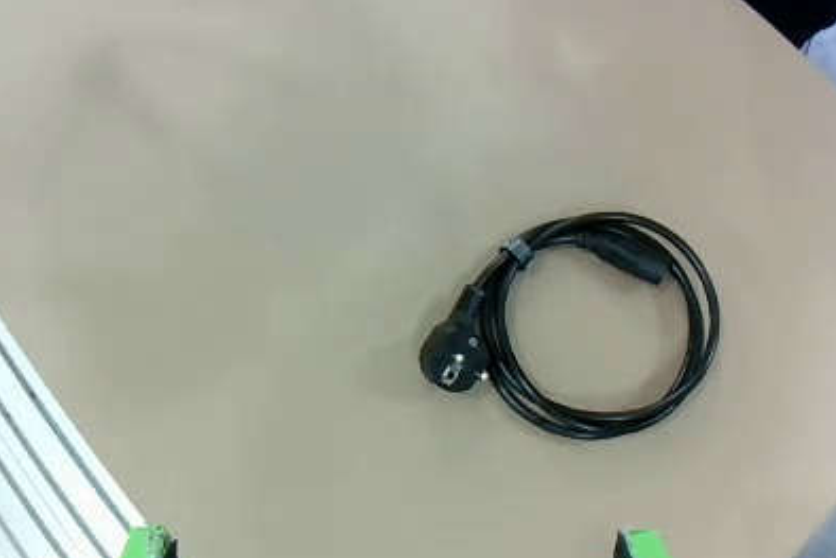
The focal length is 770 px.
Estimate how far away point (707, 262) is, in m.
0.482
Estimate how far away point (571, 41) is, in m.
0.527
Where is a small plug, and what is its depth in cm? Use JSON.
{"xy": [455, 355], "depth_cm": 43.4}
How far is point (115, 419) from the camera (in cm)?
46.6
